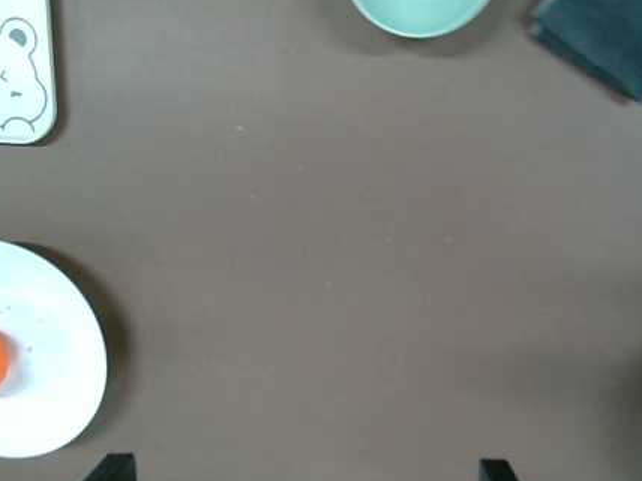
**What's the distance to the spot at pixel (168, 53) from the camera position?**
Close to 533 millimetres.

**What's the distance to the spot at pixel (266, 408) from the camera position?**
Close to 585 millimetres.

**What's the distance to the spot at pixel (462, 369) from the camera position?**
Close to 550 millimetres.

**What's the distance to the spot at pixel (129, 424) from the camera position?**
Close to 609 millimetres.

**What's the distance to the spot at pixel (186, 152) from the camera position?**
Close to 547 millimetres.

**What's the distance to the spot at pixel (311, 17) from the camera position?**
Close to 511 millimetres.

